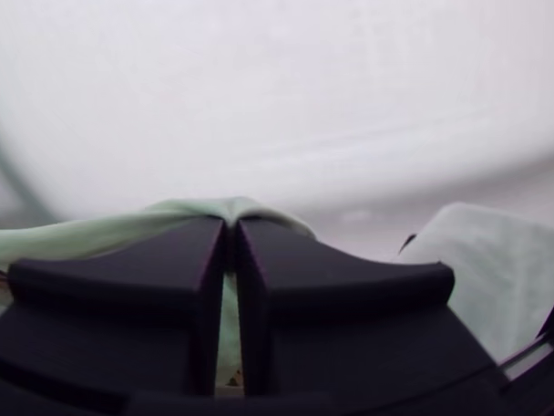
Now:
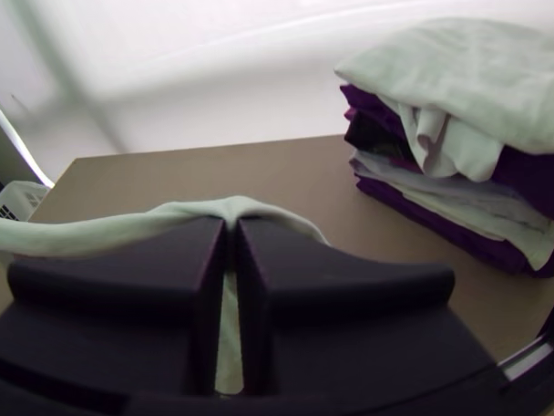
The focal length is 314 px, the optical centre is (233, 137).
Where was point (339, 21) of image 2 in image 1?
[350, 178]
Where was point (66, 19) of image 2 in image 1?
[17, 140]
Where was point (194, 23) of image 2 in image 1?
[169, 171]
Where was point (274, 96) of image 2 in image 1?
hidden
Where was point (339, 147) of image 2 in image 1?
hidden
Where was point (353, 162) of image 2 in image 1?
hidden
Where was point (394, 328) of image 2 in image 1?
on the gripper
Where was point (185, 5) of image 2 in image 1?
[157, 151]
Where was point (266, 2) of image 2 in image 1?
[261, 156]
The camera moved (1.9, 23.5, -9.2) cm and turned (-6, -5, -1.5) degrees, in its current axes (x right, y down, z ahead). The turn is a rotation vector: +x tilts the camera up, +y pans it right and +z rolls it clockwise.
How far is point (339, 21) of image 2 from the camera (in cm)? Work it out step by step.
In image 1: (350, 178)
Lens distortion: too large to triangulate
Estimated depth ~ 52.8 cm
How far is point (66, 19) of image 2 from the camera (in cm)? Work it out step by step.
In image 1: (17, 140)
Lens distortion: too large to triangulate
Estimated depth ~ 67.3 cm
